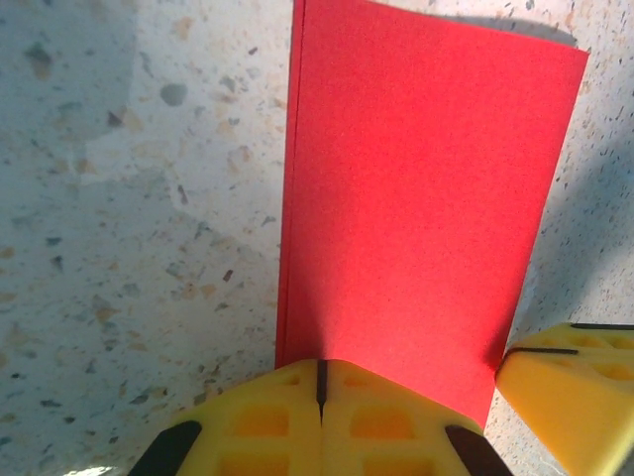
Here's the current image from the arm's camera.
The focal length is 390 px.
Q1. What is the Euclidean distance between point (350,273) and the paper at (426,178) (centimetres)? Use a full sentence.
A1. Point (350,273) and the paper at (426,178) sit about 2.9 cm from each other.

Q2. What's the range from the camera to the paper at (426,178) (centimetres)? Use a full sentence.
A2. The distance from the camera to the paper at (426,178) is 9.1 cm.

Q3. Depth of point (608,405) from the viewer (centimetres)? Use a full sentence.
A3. Looking through the camera, point (608,405) is about 10.7 cm away.

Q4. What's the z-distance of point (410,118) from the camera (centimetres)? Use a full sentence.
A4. Looking through the camera, point (410,118) is about 8.1 cm away.

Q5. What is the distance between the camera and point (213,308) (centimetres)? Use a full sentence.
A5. Seen from the camera, point (213,308) lies at a depth of 7.1 cm.

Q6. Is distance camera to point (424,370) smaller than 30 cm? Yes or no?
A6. Yes

